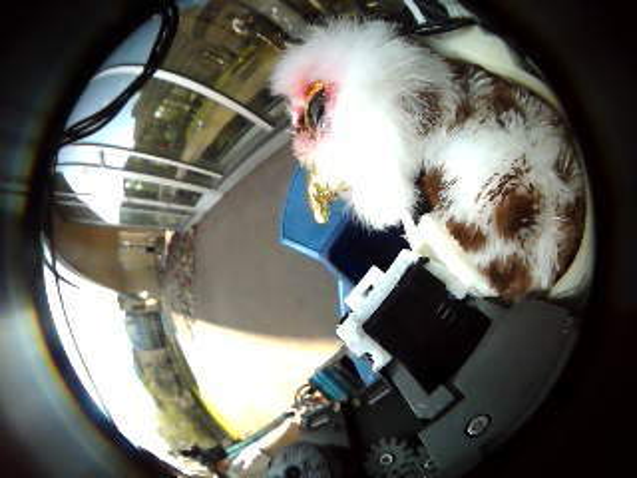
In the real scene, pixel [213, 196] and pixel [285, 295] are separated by 2.1 meters, point to point.
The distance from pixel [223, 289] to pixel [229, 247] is 0.7 meters.
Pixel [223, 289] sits 2.1 meters from the camera.
